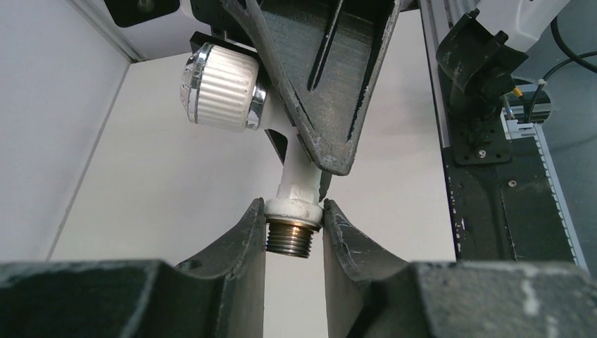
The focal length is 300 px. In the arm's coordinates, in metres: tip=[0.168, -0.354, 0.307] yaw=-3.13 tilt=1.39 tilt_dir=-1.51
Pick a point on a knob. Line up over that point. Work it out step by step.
Knob: at (222, 89)
Spot straight below the gripper: (296, 206)
Error right in the picture ~ -0.019 m
Error up in the picture ~ 0.037 m
Picture right, in the arm's axes = (cos(yaw), sin(yaw)) = (cos(-3.13), sin(-3.13)) = (-1.000, -0.012)
Picture up, in the arm's axes = (-sin(yaw), cos(yaw)) = (0.012, -1.000)
Move = error right * picture right + error up * picture up = -0.019 * (-1.000, -0.012) + 0.037 * (0.012, -1.000) = (0.019, -0.037) m
Target = tip + move = (0.168, -0.354) + (0.019, -0.037) = (0.187, -0.391) m
Distance to move = sqrt(0.019**2 + (-0.037)**2) = 0.042 m
Lined up before the move (within 0.02 m)? 0.042 >= 0.02, so no
